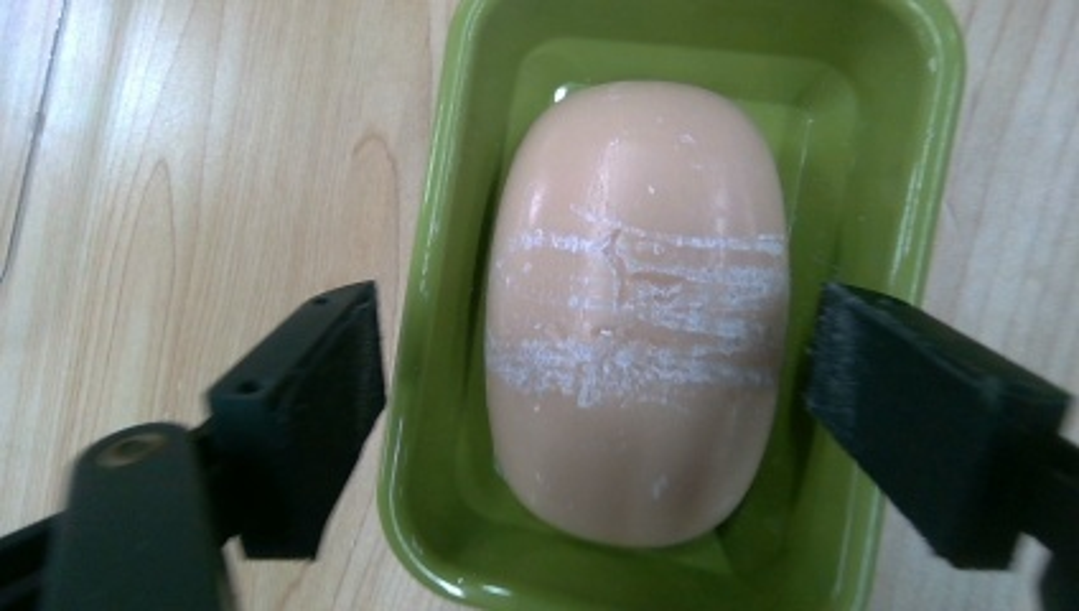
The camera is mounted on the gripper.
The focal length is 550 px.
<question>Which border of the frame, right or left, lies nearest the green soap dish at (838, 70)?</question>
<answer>right</answer>
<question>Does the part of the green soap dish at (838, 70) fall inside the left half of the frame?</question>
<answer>no</answer>
